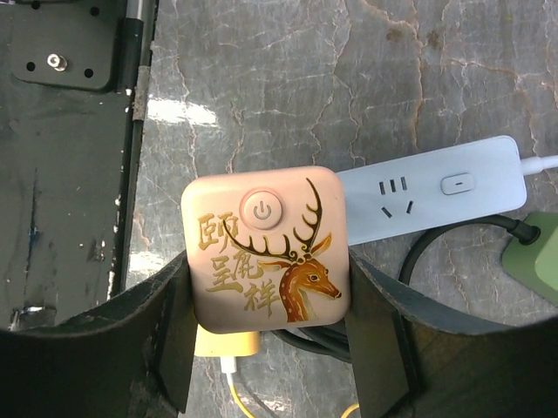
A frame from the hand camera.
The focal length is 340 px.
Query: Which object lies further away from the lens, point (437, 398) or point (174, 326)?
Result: Point (174, 326).
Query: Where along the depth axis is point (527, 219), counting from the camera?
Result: 218 mm.
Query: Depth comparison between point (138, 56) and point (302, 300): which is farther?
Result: Point (138, 56).
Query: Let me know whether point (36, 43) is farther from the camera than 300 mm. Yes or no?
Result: No.
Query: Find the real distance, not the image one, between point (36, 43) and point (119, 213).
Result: 125 mm.
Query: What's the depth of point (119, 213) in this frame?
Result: 237 mm.
